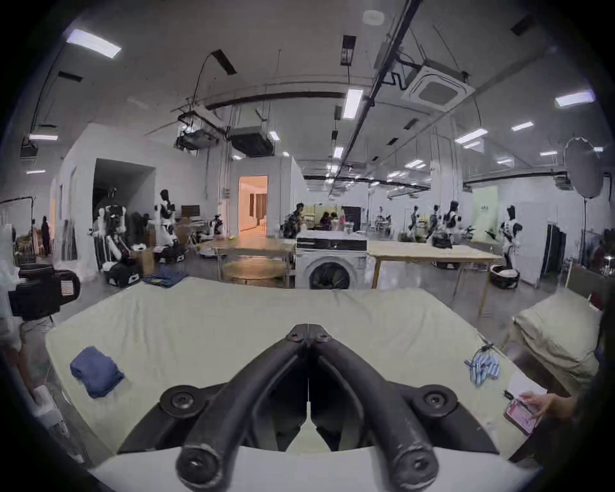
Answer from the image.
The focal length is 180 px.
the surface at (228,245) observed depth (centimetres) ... 163.8
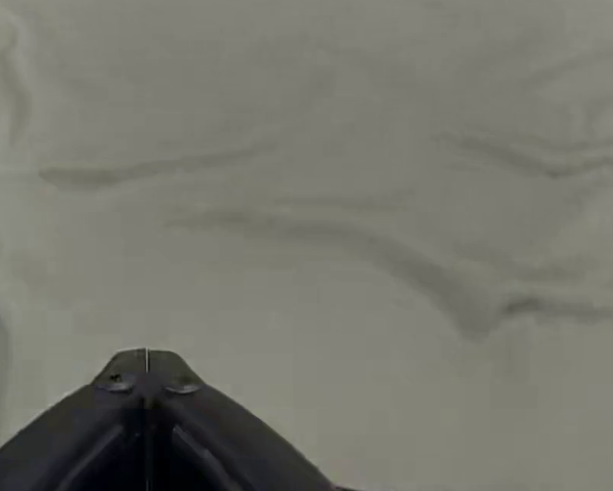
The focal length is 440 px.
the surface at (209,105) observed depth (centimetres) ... 27.0
